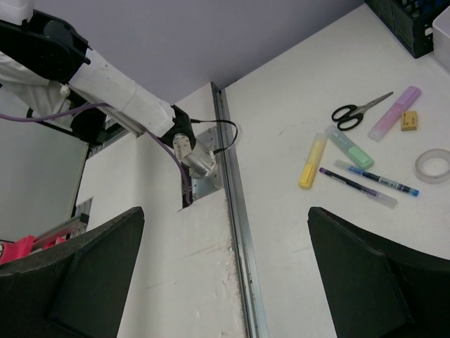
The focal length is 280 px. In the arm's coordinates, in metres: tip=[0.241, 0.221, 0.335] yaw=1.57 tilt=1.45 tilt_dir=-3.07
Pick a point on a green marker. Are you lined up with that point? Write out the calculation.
Green marker: at (342, 142)
Going straight down, the gripper lands at: (352, 301)
Gap right in the picture ≈ 0.050 m, after correcting for the viewing angle (in raw pixels, the point is left of the landing spot)
Gap up in the picture ≈ 0.265 m
Picture right, in the arm's axes = (cos(yaw), sin(yaw)) = (cos(1.57), sin(1.57)) = (0.001, 1.000)
Picture up, in the arm's axes = (-sin(yaw), cos(yaw)) = (-1.000, 0.001)
Move = gap right × picture right + gap up × picture up = 0.050 × (0.001, 1.000) + 0.265 × (-1.000, 0.001) = (-0.265, 0.050) m
Goal = tip + move = (0.241, 0.221) + (-0.265, 0.050) = (-0.024, 0.271) m
Length of the move = √((-0.265)² + 0.050²) = 0.270 m
Lined up (within 0.02 m)? 0.270 ≥ 0.02, so no
